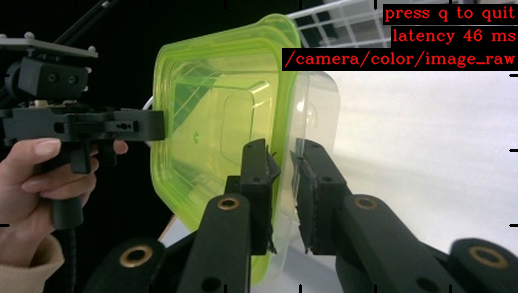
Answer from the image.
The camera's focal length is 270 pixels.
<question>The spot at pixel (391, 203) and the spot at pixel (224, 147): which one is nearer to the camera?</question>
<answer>Of the spot at pixel (391, 203) and the spot at pixel (224, 147), the one in front from the camera's view is the spot at pixel (224, 147).</answer>
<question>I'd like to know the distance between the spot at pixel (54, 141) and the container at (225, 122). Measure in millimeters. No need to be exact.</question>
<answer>Between the spot at pixel (54, 141) and the container at (225, 122), the distance is 140 mm.</answer>
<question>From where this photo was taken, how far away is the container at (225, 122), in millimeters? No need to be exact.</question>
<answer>The estimated depth of the container at (225, 122) from the camera is 194 mm.</answer>
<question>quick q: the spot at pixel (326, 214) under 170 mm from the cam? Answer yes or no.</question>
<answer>Yes</answer>
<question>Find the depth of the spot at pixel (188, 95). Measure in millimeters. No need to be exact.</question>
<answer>From where the picture was taken, the spot at pixel (188, 95) is about 218 mm away.</answer>
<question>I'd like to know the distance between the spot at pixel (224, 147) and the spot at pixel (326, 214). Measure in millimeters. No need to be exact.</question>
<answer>Measured point to point, the spot at pixel (224, 147) and the spot at pixel (326, 214) are 134 mm apart.</answer>
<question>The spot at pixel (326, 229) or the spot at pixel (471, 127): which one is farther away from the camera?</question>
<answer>Comparing the spot at pixel (471, 127) and the spot at pixel (326, 229), the more distant object is the spot at pixel (471, 127).</answer>
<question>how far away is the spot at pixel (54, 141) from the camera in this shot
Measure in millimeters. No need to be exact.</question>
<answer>Along the camera's viewing axis, the spot at pixel (54, 141) is 210 mm out.</answer>
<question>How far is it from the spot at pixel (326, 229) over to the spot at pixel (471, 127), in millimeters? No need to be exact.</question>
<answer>The spot at pixel (471, 127) lies at a distance from the spot at pixel (326, 229) of about 340 mm.</answer>
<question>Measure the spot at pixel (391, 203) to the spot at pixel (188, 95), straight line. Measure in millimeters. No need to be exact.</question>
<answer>As the crow flies, the spot at pixel (391, 203) to the spot at pixel (188, 95) is 271 mm.</answer>
